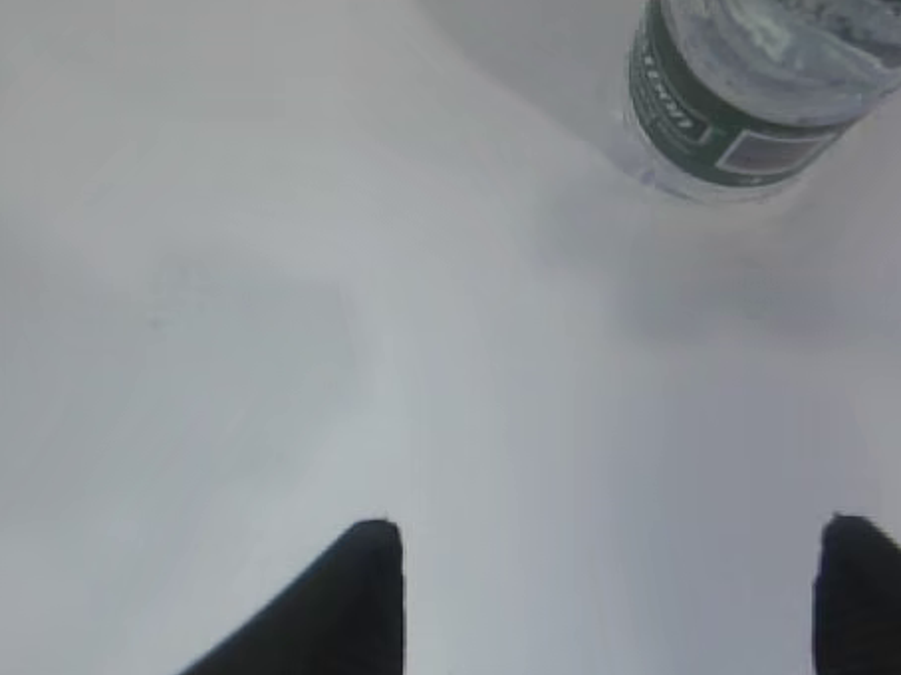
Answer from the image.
How far to the side of the end effector does the bottle at pixel (800, 0) lie (cm)?
3.2 centimeters to the right
How deep is the bottle at pixel (800, 0) relative to the fingertips, in the gripper's pointing direction (cm)?
7.0 centimeters
Q: Based on the wrist camera image, which vertical direction must the end effector shift to point directly at the bottle at pixel (800, 0)?
Up
